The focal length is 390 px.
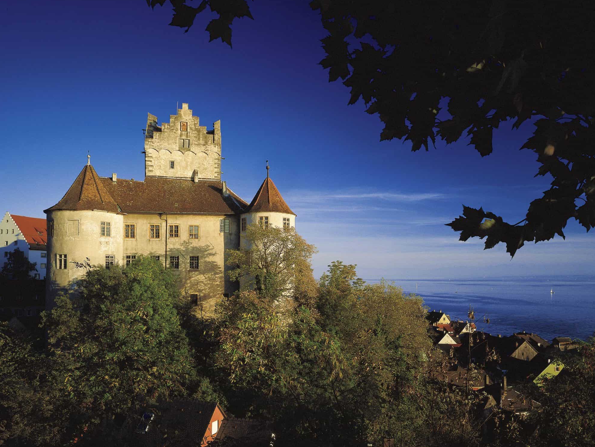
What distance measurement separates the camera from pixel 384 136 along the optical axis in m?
3.17

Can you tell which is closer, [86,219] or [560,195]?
[560,195]

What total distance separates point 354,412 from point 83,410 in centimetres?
1358

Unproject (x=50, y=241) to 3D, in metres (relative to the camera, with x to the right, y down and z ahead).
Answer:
(-19.04, 1.39, 29.82)

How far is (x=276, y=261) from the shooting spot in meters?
28.2

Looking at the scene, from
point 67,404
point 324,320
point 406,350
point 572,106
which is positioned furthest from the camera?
point 406,350

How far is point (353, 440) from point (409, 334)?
87.0 ft

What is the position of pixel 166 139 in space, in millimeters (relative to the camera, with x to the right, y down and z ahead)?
(-13109, -8389, 38835)

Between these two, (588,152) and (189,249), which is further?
(189,249)

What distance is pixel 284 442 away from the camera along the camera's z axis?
8484mm

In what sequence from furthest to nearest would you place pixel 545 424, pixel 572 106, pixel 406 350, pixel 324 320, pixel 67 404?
pixel 406 350
pixel 324 320
pixel 67 404
pixel 545 424
pixel 572 106

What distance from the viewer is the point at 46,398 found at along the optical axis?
18.2m

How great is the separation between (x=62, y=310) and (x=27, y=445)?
10722 mm

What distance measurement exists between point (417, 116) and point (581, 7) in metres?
1.12

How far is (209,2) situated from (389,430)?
16.2m

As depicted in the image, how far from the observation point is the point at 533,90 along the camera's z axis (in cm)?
229

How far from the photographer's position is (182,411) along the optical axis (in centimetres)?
1523

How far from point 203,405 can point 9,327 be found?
49.9ft

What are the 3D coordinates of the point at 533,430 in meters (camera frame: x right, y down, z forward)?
(9.70, 8.51, 16.08)

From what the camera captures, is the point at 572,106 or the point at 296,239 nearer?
the point at 572,106

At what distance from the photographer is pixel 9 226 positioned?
64.5m

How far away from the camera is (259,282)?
93.9 feet

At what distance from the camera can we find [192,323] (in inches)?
1122
